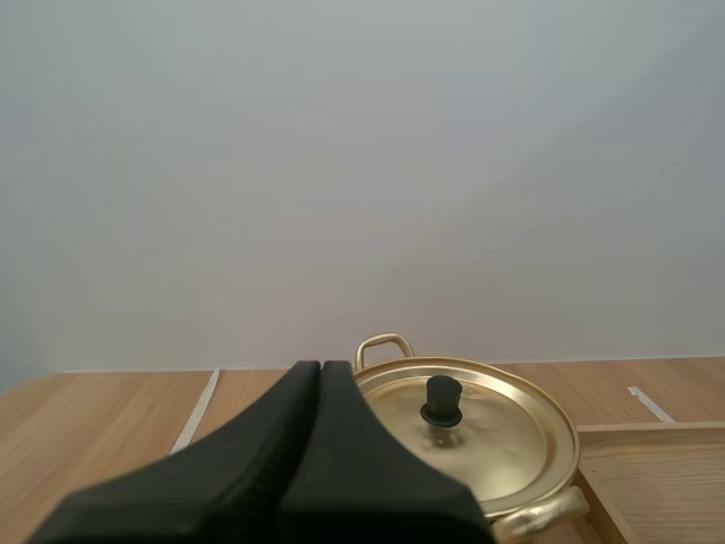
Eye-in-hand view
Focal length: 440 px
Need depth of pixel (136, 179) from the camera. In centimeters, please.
44
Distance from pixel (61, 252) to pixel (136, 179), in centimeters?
12
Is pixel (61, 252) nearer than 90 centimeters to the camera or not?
yes
